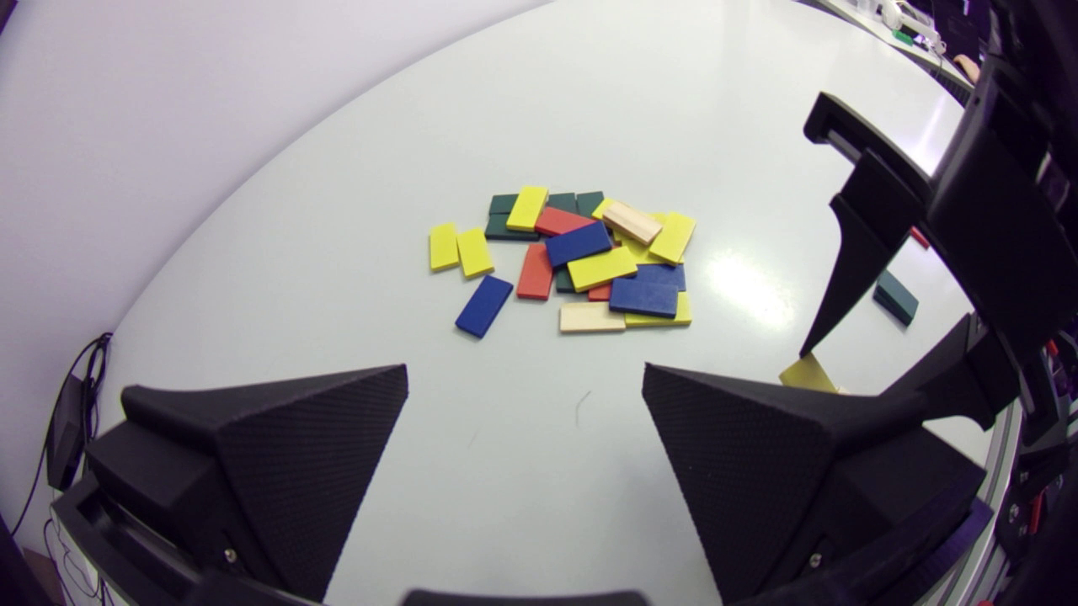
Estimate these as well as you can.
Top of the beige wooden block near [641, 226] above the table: 0.6 inches
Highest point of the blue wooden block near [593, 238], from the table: 0.7 inches
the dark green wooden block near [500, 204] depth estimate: 11.9 inches
